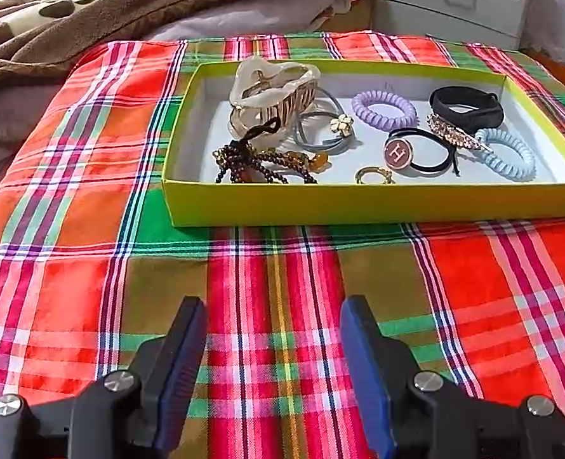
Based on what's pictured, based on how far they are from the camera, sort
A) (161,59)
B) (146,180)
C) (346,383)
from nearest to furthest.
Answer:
(346,383), (146,180), (161,59)

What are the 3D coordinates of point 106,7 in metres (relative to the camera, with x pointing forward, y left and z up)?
(0.468, 0.260, 0.326)

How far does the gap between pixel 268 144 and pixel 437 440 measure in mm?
221

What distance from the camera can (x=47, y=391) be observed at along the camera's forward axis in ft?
0.474

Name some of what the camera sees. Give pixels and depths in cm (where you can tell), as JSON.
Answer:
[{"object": "shallow yellow tray", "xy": [373, 207], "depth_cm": 20.6}, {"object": "round charm", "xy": [397, 154], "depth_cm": 24.3}, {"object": "black band", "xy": [466, 106]}, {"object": "purple coil tie", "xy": [384, 109]}, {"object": "gold ring", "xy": [373, 176]}, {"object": "plaid cloth", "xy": [265, 277], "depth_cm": 19.4}]

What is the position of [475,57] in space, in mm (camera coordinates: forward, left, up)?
(388, -229, 199)

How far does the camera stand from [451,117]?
279 millimetres

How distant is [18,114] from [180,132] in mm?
320

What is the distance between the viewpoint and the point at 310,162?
245 millimetres

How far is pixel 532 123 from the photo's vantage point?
0.268m

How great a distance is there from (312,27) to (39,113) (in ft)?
1.850

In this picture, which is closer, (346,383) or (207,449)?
(207,449)

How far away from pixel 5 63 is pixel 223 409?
475 mm

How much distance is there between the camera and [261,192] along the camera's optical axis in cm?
19.3

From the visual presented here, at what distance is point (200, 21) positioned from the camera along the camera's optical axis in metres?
0.531

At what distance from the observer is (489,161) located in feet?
0.824

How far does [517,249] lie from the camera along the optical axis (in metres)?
0.206

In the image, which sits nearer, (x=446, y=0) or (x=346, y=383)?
(x=346, y=383)
